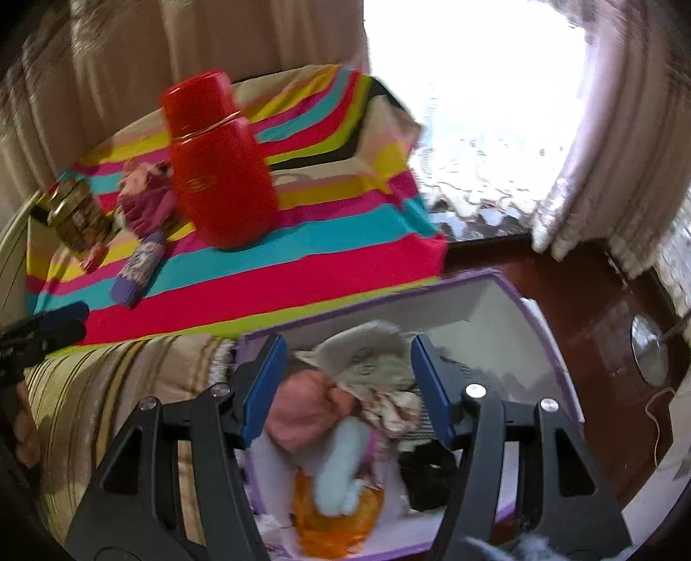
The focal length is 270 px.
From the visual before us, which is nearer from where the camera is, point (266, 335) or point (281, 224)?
point (266, 335)

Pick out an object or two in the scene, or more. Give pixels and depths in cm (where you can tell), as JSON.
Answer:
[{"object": "glass jar", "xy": [75, 212]}, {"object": "light blue sock", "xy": [340, 465], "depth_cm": 20.3}, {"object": "purple-edged white box", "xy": [536, 327], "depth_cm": 23.5}, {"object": "beige striped cushion", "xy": [108, 388]}, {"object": "pale cloth", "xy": [367, 350], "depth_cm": 26.9}]

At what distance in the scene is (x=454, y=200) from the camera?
980 millimetres

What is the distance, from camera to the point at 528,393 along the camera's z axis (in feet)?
0.764

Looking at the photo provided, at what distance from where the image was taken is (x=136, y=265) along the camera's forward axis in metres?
0.308

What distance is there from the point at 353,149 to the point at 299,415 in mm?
443

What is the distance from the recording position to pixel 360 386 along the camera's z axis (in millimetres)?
278

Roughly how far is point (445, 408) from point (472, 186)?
3.244ft

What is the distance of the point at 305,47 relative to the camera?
480 mm

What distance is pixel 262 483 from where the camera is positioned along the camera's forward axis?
171 millimetres

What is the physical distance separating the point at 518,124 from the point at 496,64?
0.249 meters

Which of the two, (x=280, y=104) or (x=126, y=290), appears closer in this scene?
(x=126, y=290)

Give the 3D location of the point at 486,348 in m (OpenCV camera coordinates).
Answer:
(0.188, 0.107, 0.318)

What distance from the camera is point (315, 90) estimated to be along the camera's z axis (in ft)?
1.804

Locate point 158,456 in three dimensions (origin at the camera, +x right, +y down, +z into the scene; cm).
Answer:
(-5.1, 5.0, 4.4)

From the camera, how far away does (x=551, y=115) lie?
2.170 feet

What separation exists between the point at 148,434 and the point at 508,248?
1360 millimetres

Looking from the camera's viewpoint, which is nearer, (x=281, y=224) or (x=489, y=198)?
(x=281, y=224)
